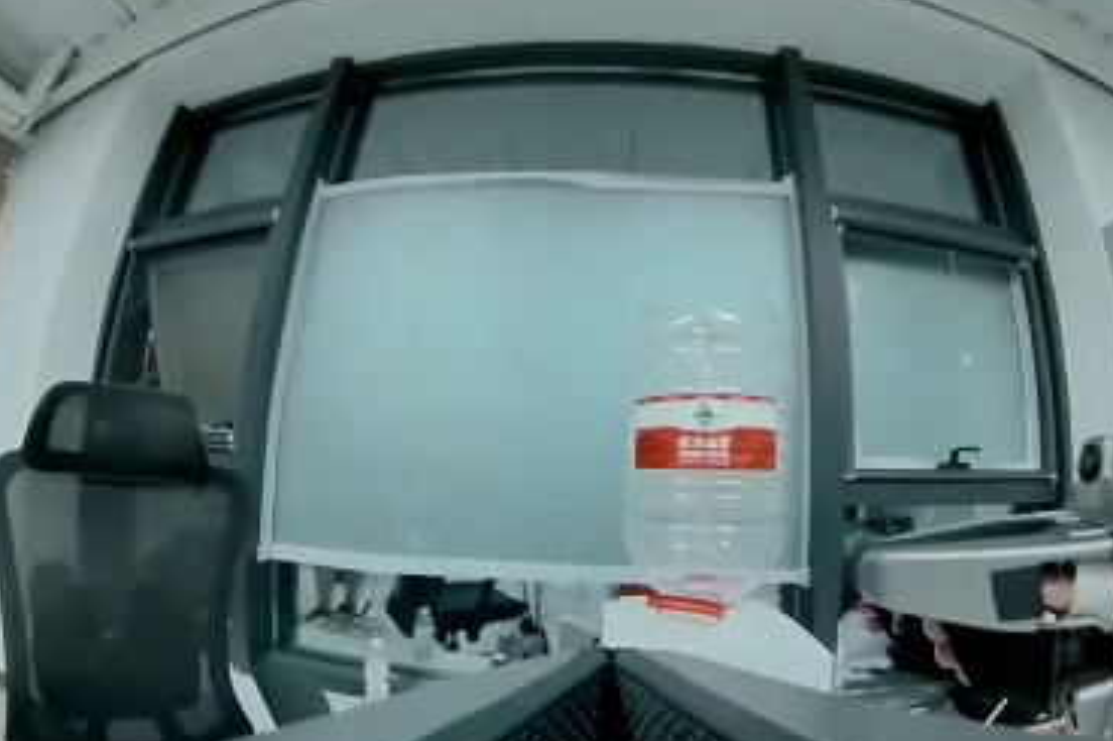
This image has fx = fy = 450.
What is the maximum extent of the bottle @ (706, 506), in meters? It's 0.403 meters long.
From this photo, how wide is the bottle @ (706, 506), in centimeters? 20.3 centimeters, roughly.
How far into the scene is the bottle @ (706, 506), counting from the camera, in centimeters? 56.9 centimeters, roughly.
